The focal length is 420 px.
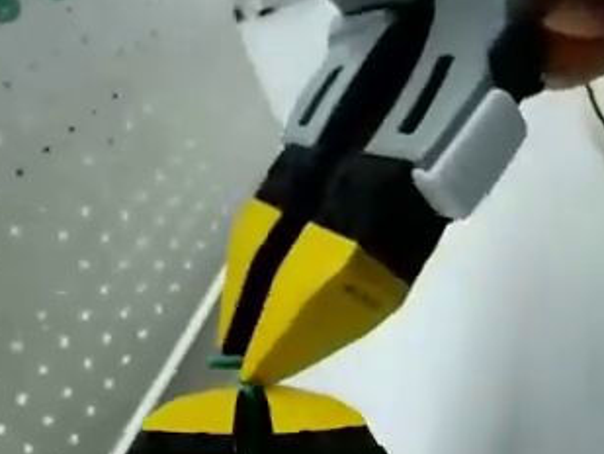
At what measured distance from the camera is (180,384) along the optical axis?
1.026 feet

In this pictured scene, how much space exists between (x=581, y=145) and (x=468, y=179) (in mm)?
372

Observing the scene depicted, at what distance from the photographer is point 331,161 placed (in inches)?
4.89

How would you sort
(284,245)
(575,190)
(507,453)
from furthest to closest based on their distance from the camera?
(575,190) > (507,453) > (284,245)

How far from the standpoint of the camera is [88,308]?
0.258 m

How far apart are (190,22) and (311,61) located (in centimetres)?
55.3

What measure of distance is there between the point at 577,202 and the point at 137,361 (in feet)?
1.284

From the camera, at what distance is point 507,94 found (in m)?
0.089

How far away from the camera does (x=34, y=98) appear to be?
0.717 feet

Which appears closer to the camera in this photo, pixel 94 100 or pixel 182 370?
pixel 94 100

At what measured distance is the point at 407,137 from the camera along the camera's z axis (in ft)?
0.320

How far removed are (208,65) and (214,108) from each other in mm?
45

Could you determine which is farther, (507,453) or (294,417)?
(507,453)

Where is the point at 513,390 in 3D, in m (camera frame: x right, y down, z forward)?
(0.134, 0.103, 0.222)

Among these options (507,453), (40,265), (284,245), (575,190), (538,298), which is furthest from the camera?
(575,190)

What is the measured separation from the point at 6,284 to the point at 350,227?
21.6cm

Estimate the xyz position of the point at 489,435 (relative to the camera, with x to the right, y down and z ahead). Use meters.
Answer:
(0.114, 0.124, 0.207)

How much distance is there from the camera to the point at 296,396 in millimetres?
103

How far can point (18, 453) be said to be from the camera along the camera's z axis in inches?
7.55

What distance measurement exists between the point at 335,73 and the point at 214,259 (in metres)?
0.281

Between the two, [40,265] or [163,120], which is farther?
[163,120]

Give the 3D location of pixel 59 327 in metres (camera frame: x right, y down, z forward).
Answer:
(-0.156, 0.070, 0.234)

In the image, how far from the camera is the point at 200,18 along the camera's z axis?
378 millimetres
